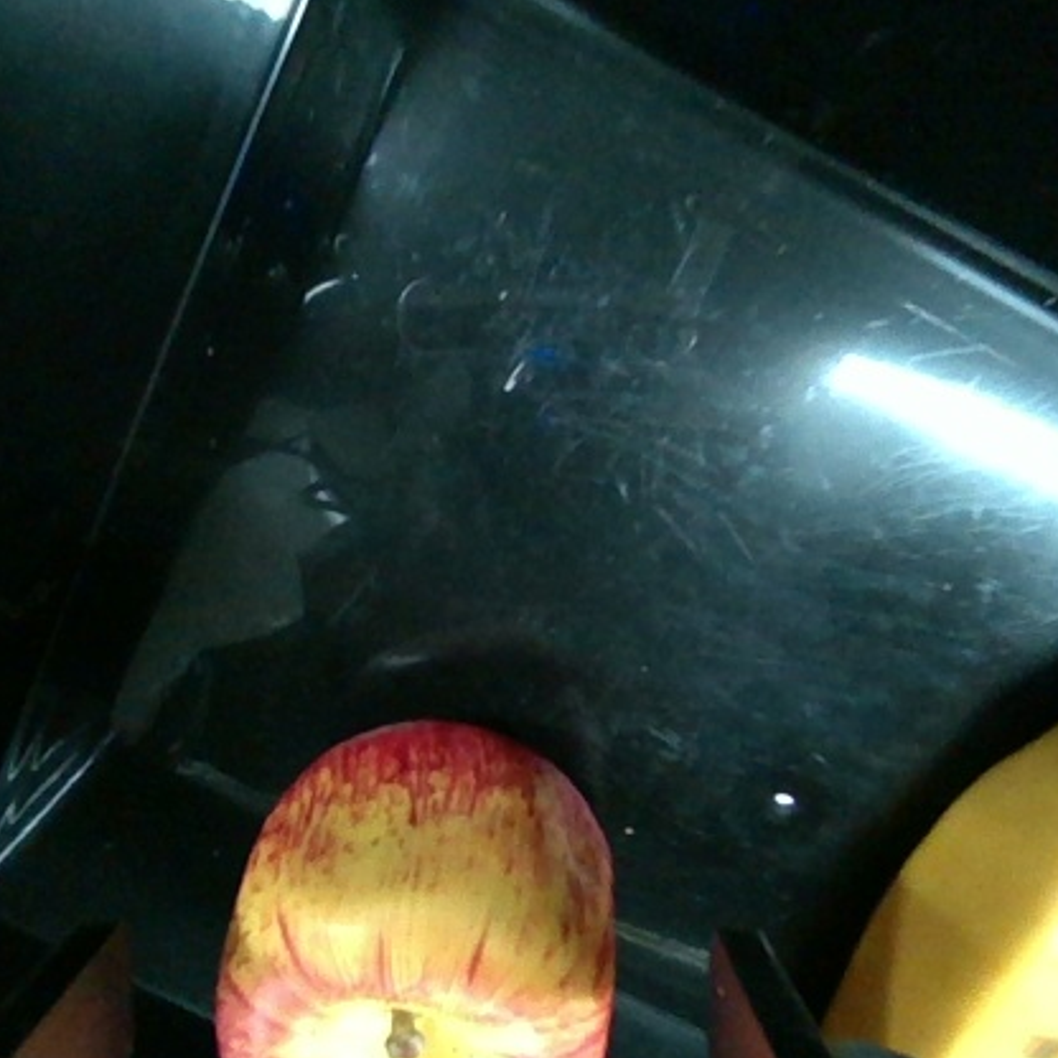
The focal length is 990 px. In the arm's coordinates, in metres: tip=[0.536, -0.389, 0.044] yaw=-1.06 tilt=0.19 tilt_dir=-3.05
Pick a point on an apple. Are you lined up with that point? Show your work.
Apple: pixel (415, 985)
Where the gripper would land: (419, 983)
Gap right in the image ≈ 0.003 m
Gap up in the image ≈ 0.013 m
Image right, in the arm's axes = (cos(yaw), sin(yaw)) = (cos(-1.06), sin(-1.06)) = (0.489, -0.872)
Image up, in the arm's axes = (-sin(yaw), cos(yaw)) = (0.872, 0.489)
Move = gap right × image right + gap up × image up = 0.003 × (0.489, -0.872) + 0.013 × (0.872, 0.489) = (0.013, 0.004) m
Goal = tip + move = (0.536, -0.389) + (0.013, 0.004) = (0.549, -0.385) m
Distance to move = √(0.013² + 0.004²) = 0.014 m
Lined up (within 0.02 m)? 0.014 < 0.02, so yes
